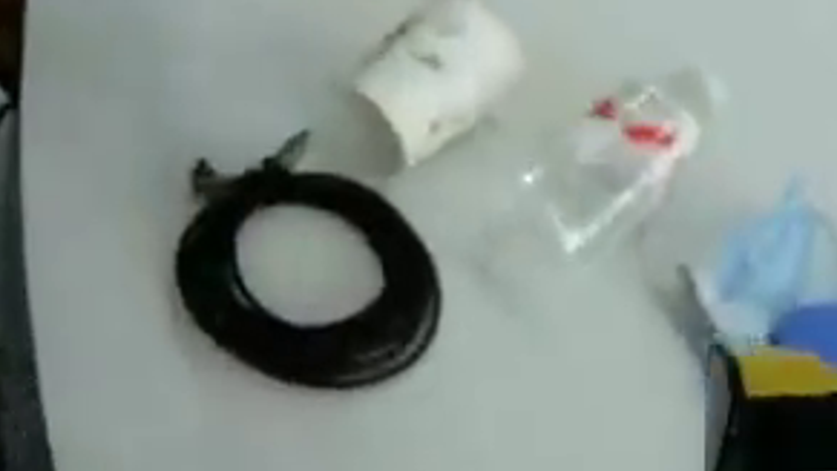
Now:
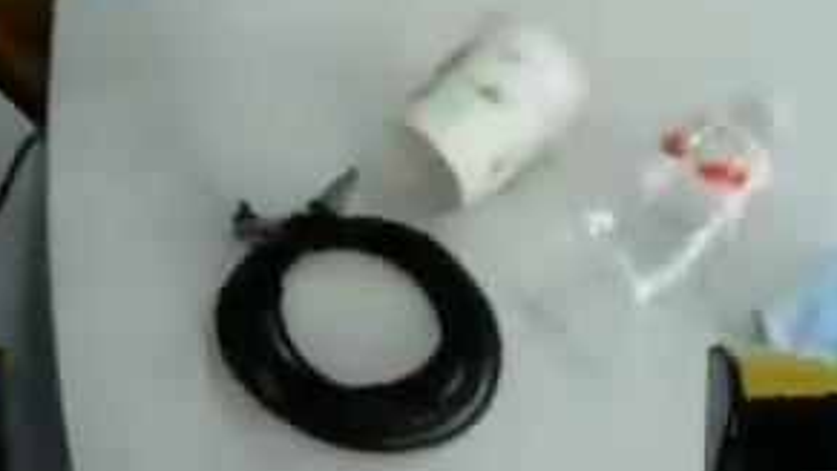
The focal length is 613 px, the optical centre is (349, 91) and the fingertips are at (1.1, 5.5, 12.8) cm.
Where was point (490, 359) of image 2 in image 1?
[430, 303]
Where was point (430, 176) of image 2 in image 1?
[375, 137]
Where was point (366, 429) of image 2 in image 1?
[316, 366]
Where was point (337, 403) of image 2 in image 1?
[289, 342]
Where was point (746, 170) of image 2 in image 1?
[675, 134]
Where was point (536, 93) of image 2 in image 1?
[474, 62]
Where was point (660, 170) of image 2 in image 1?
[592, 133]
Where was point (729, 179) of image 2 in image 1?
[657, 141]
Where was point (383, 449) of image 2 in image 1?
[333, 385]
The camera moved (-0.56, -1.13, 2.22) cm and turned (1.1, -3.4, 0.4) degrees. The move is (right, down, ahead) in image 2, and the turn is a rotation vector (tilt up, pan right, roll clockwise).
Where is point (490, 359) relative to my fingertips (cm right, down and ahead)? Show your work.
In image 1: (430, 303)
Lens distortion: too large to triangulate
Depth ≈ 21.5 cm
Right of the camera ≈ 5.4 cm
Down from the camera ≈ 10.3 cm
Offset = (right, down, depth) − fingertips = (5.4, 10.3, 21.5) − (1.1, 5.5, 12.8) = (4.3, 4.8, 8.7) cm
Would closing now pinch that exact spot? no
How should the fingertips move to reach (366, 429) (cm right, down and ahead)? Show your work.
In image 1: (316, 366)
Lens distortion: too large to triangulate
Depth ≈ 19.4 cm
Right of the camera ≈ 0.6 cm
Down from the camera ≈ 12.0 cm
Offset = (right, down, depth) − fingertips = (0.6, 12.0, 19.4) − (1.1, 5.5, 12.8) = (-0.5, 6.5, 6.6) cm
Would closing now pinch that exact spot? no
